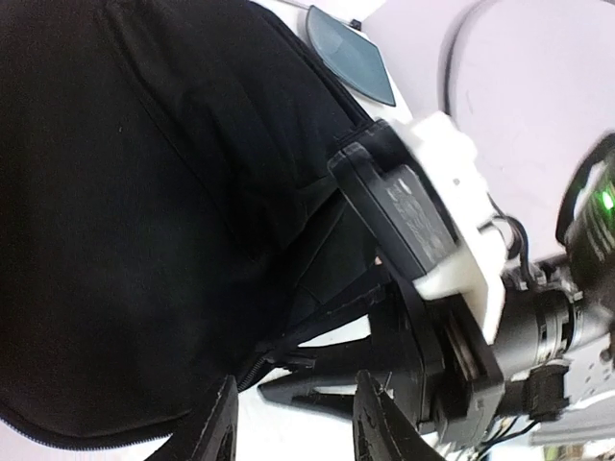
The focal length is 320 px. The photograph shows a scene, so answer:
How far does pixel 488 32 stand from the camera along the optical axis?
1.530 ft

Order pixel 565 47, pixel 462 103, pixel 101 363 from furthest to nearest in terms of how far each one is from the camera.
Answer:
pixel 462 103 > pixel 565 47 > pixel 101 363

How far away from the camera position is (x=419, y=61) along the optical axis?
1.934 feet

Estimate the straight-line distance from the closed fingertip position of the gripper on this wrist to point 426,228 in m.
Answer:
0.070

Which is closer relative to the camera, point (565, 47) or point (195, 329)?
point (195, 329)

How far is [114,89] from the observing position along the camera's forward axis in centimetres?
20.9

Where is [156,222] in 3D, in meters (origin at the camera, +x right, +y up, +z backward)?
(-0.116, 0.013, -0.217)

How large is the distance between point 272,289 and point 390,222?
170 mm

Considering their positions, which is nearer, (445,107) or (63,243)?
(63,243)

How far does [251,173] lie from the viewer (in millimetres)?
280

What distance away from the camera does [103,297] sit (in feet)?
0.561

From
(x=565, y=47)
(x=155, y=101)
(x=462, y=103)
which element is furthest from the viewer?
(x=462, y=103)

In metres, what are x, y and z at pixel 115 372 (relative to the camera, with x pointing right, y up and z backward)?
(-0.121, -0.080, -0.160)

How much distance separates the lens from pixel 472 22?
0.480 metres

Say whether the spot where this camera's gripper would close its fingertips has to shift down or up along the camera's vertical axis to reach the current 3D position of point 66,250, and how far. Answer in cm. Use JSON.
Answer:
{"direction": "up", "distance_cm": 4.7}

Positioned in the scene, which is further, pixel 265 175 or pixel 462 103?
pixel 462 103

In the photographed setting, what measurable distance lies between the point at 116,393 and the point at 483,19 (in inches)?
29.30

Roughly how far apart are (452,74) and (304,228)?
0.503 meters

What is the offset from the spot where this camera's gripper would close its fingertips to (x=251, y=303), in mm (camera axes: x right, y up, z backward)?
(-51, 3, -153)

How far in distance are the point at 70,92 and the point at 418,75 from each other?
0.633 metres

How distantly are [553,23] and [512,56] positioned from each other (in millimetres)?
107

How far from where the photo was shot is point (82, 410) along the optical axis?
139mm

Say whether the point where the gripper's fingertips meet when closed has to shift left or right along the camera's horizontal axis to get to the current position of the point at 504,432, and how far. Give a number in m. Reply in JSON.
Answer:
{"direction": "right", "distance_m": 0.269}

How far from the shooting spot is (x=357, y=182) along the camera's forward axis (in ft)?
0.346

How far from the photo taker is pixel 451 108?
0.581 metres

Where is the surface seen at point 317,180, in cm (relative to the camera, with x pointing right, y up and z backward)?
(0.2, 6.1, -32.5)

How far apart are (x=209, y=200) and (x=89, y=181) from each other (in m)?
0.099
